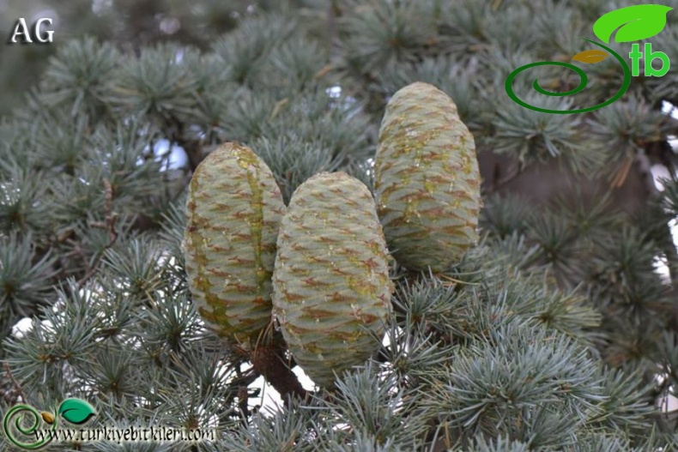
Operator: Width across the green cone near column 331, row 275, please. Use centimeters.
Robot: about 5.0 centimeters
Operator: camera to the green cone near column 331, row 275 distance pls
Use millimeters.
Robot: about 538 millimeters
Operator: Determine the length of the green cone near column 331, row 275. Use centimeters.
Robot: about 9.2 centimeters
